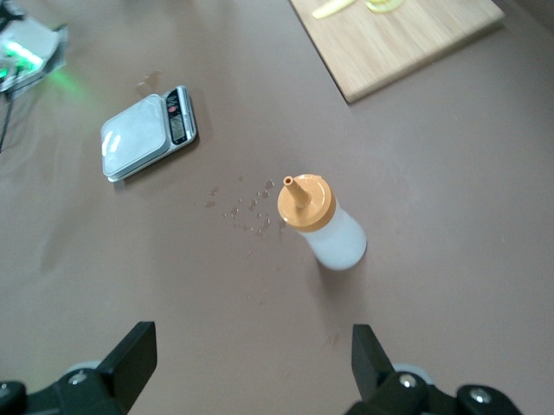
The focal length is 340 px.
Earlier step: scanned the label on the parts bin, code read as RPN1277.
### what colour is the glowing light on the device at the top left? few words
Bright green

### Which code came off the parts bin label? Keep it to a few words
RPN1277

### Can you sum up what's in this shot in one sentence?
A squeeze bottle stands on a brownish-grey surface near some spilled droplets, with a small digital scale, part of a cutting board, a device with a green light and two black gripper parts around it.

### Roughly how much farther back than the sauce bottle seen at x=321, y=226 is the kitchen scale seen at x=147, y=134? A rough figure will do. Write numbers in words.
thirty-one centimetres

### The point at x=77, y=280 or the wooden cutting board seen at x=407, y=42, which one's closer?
the wooden cutting board seen at x=407, y=42

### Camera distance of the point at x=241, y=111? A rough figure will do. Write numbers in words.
sixty-one centimetres

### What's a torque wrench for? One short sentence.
It tightens a fastener to a set torque.

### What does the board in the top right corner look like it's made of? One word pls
Wood

